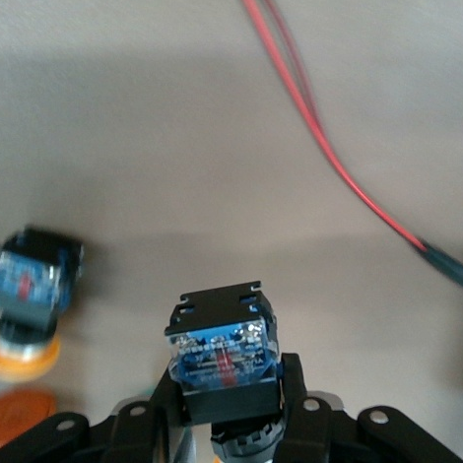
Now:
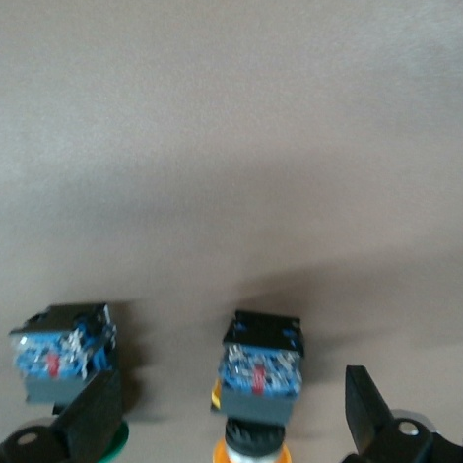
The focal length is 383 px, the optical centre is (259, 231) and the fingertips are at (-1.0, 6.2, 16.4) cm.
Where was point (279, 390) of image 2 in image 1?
[41, 295]
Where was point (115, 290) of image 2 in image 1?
out of view
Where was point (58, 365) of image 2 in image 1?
out of view
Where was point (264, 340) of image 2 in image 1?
[35, 253]
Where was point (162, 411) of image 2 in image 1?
out of view
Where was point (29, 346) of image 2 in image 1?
out of view
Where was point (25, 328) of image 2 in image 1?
out of view
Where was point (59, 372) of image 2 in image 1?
out of view
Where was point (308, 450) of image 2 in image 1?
[82, 349]
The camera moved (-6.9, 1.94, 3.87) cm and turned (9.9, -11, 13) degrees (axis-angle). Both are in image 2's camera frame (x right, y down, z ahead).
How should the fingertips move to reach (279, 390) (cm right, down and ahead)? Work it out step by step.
In image 1: (41, 295)
Lens distortion: small
With the camera's turn undone = (41, 295) rotated by (-9.9, 11, -13) degrees = (147, 396)
Shift in x = 147 − 279 = -132 px
Pixels from centre = 147 − 259 = -112 px
Depth = (focal length × move right − pixels from centre × move ahead) / shift = (383 × (-6.9) − (-112) × 3.87) / (-132) = (-2642.7 − (-433.44)) / (-132) = -2209.26 / (-132) = 16.7 cm
Right of the camera = (x − centre x) × depth / focal length = (279 − 259) × 16.7 / 383 = 0.9 cm
Down from the camera = (y − centre y) × depth / focal length = (390 − 231) × 16.7 / 383 = 6.9 cm
From the fingertips = (right, down, depth) − fingertips = (0.9, 6.9, 16.7) − (-1.0, 6.2, 16.4) = (1.9, 0.7, 0.3) cm
If I closed now, would that point be between the fingertips? yes
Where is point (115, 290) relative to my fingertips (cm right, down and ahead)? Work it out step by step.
In image 1: out of view, so can't triangulate
Depth by eye ≈ 19.1 cm
Right of the camera = (x − centre x) × depth / focal length = (115 − 259) × 19.1 / 383 = -7.2 cm
Down from the camera = (y − centre y) × depth / focal length = (290 − 231) × 19.1 / 383 = 2.9 cm
From the fingertips = (right, down, depth) − fingertips = (-7.2, 2.9, 19.1) − (-1.0, 6.2, 16.4) = (-6.2, -3.3, 2.7) cm
If I closed now, would that point be between the fingertips? no
